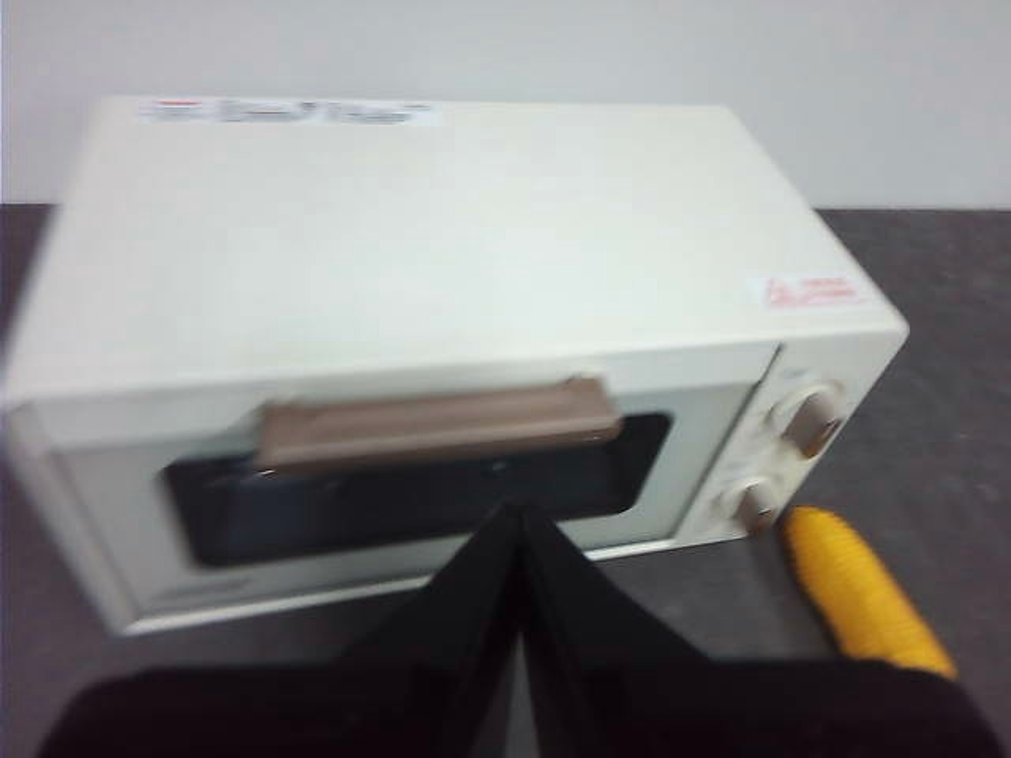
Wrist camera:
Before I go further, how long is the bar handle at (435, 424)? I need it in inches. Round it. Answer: Looks like 5in.
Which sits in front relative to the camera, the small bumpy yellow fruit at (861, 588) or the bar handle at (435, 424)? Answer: the bar handle
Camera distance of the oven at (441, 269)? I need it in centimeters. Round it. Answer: The oven at (441, 269) sits about 31cm away.
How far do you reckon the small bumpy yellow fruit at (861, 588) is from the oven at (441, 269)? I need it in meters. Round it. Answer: I get 0.32m.
